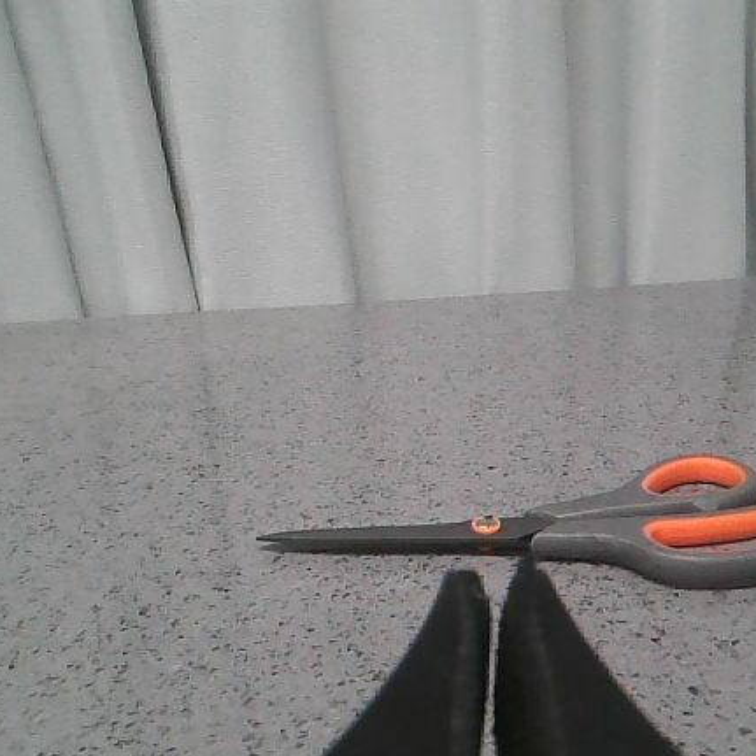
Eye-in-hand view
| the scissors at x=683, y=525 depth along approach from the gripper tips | 6.5 inches |
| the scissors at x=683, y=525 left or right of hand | Right |
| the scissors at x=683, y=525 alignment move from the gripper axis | 2.7 inches right / 3.1 inches down |
